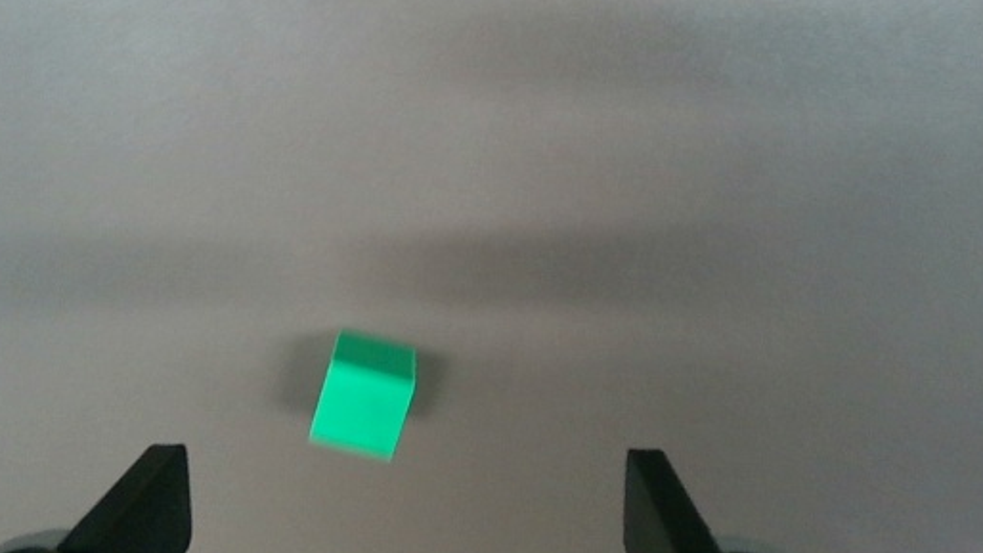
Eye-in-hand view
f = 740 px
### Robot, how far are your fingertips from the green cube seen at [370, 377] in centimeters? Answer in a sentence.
That's about 13.6 cm.

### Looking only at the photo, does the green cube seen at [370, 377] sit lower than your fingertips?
No.

